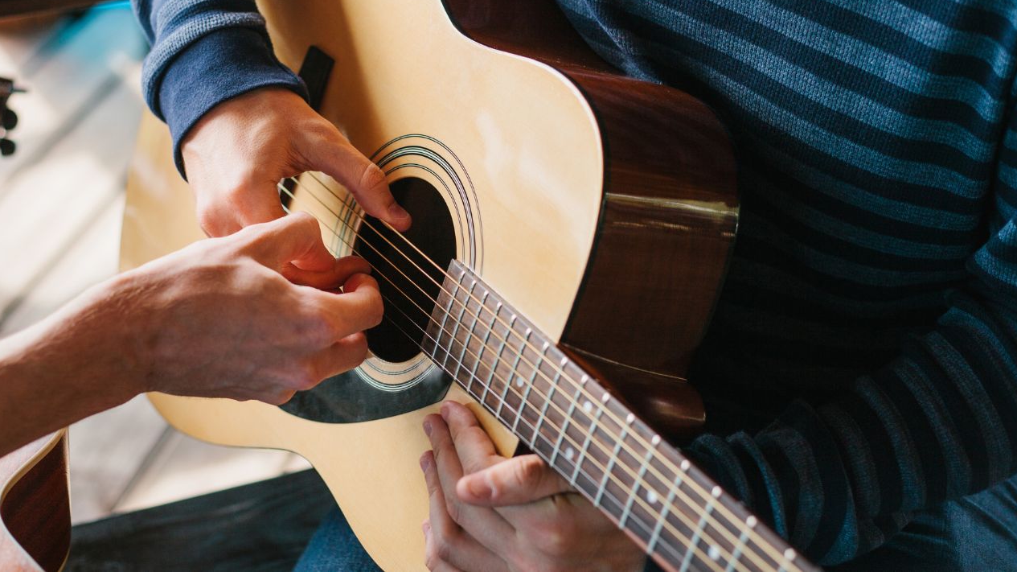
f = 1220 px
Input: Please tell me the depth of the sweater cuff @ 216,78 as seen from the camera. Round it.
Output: 78 cm
